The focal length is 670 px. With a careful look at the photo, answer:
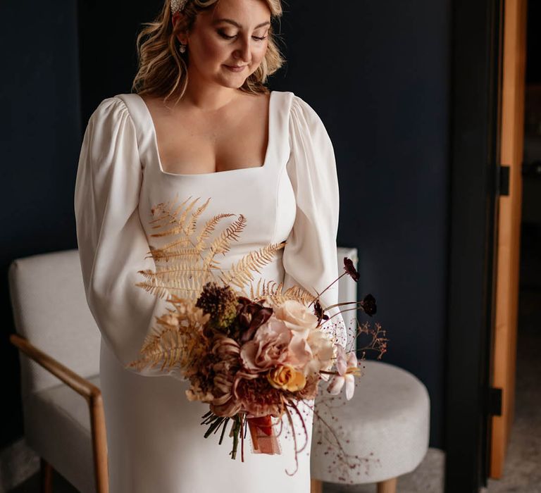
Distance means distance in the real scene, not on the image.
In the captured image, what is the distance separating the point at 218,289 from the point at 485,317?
163 centimetres

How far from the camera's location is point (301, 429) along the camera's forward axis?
1.46 meters

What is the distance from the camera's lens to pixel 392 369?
2475 mm

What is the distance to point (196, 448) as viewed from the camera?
1.38m

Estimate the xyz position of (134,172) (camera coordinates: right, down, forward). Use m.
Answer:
(-0.28, -0.15, 1.39)

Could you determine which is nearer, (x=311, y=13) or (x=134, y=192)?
(x=134, y=192)

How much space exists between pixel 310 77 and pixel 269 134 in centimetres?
120

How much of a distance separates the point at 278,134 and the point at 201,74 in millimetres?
210

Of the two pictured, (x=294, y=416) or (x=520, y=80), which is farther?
(x=520, y=80)

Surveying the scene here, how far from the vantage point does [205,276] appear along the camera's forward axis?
1.20 metres

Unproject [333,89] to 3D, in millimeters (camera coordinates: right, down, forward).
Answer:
(238, -591, 2545)

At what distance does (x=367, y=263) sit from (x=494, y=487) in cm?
100

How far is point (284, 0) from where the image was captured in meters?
2.54

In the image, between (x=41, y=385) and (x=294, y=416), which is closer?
(x=294, y=416)

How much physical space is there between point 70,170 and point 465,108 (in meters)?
1.71

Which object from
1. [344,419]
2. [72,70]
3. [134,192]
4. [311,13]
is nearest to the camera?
[134,192]

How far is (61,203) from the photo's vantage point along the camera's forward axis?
9.77 feet

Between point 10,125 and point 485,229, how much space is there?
72.9 inches

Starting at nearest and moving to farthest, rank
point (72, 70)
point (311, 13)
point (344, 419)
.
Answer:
point (344, 419) < point (311, 13) < point (72, 70)

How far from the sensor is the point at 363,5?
95.9 inches

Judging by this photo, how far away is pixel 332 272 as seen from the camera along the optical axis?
149cm

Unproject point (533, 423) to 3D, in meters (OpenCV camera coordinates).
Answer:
(1.23, 0.83, 3.16)

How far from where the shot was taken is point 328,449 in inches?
81.8
